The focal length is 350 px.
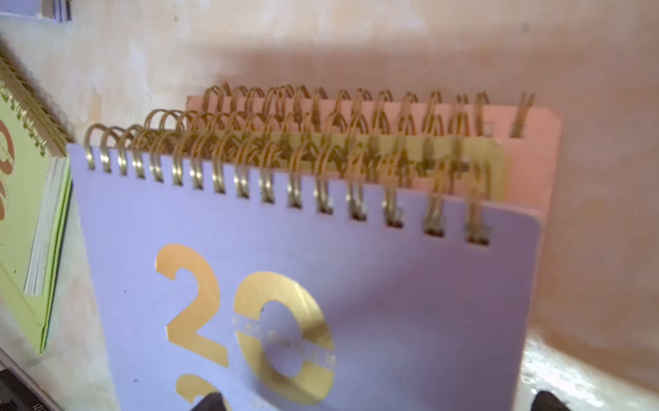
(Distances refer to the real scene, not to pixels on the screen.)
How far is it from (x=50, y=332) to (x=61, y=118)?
0.185 meters

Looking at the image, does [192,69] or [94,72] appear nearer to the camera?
[192,69]

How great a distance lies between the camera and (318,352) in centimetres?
9.6

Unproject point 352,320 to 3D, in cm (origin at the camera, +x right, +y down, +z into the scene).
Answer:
(0.6, 2.8, 8.8)

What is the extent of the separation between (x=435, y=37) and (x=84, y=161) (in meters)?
0.124

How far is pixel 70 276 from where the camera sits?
28.7 centimetres

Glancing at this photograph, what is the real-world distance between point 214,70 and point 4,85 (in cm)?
18.3

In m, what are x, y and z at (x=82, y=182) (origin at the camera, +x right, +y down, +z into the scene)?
(-0.085, -0.007, 0.133)

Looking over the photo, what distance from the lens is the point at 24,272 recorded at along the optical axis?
1.004 feet

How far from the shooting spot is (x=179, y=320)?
125 mm

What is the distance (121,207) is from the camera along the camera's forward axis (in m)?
0.125

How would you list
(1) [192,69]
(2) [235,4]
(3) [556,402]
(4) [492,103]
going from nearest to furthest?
(3) [556,402], (4) [492,103], (2) [235,4], (1) [192,69]

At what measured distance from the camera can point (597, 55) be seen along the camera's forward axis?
8.7 centimetres

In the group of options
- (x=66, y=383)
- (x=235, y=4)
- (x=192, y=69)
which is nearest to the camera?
(x=235, y=4)

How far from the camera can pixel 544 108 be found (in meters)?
0.096

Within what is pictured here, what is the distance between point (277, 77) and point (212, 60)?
0.128ft

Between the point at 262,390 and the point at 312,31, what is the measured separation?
121mm

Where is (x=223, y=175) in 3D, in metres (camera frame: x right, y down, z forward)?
(-0.028, -0.008, 0.099)

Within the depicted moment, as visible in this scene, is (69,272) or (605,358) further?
(69,272)

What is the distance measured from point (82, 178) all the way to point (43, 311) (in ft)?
0.823

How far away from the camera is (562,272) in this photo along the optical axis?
99mm

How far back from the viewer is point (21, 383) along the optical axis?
377mm

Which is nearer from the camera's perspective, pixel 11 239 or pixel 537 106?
pixel 537 106
